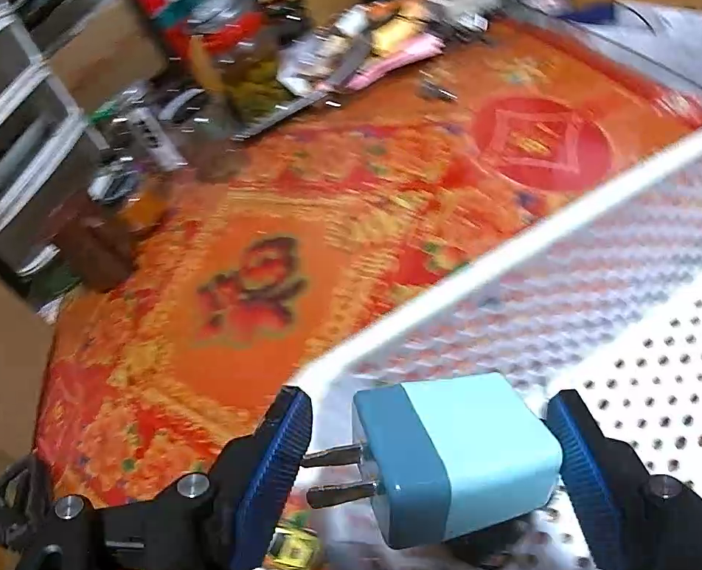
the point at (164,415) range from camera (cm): 37.6
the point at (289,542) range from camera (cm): 24.5
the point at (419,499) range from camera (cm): 9.2
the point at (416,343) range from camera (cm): 18.2
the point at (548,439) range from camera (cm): 9.7
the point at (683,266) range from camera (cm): 21.5
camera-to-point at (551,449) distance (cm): 9.5
